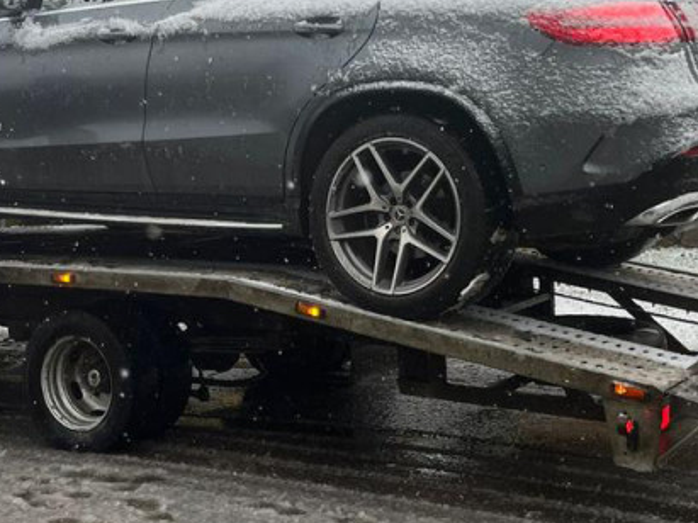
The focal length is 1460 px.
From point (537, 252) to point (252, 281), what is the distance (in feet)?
4.10

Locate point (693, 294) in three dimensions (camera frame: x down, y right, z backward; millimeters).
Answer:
(136, 1438, -6096)

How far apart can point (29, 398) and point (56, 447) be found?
0.26m

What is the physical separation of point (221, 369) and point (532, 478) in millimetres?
1627

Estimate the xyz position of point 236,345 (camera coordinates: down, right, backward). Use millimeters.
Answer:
(354, -476, -6230)

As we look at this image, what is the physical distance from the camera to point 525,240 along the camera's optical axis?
16.9ft

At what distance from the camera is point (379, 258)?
17.1ft

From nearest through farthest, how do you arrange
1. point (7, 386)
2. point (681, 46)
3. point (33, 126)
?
1. point (681, 46)
2. point (33, 126)
3. point (7, 386)

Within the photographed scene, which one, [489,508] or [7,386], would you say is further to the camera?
[7,386]

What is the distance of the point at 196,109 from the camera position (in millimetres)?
5704

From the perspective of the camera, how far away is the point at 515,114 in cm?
492

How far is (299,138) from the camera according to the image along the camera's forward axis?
541 cm

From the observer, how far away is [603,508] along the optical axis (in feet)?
17.5

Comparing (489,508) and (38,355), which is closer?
(489,508)

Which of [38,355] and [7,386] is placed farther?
[7,386]

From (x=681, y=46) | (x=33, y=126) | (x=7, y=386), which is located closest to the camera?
(x=681, y=46)

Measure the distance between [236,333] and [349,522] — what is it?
1199 millimetres

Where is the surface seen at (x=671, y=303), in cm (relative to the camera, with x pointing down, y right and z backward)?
(17, 135, -611)

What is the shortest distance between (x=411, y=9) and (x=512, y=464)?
1.98 m

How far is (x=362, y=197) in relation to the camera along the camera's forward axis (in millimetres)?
5263

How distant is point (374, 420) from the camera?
22.9ft

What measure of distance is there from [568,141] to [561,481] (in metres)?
1.54

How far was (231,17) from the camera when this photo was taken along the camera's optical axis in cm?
565
